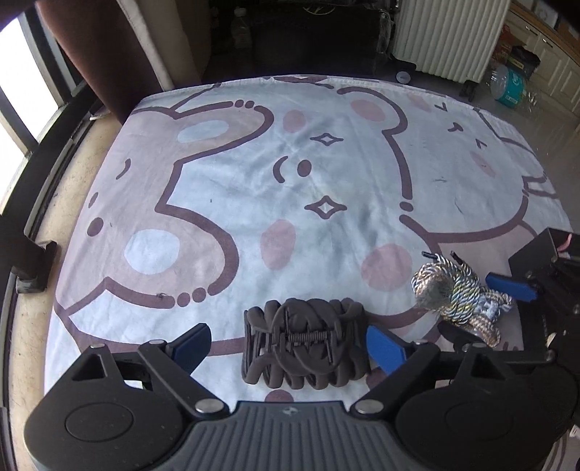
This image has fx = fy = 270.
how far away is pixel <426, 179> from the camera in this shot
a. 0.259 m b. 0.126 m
a.

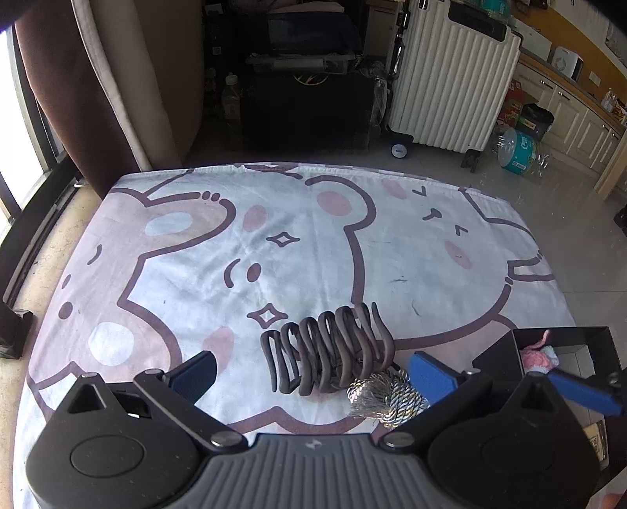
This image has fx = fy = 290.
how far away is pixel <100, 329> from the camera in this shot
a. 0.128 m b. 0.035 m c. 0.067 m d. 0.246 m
d.

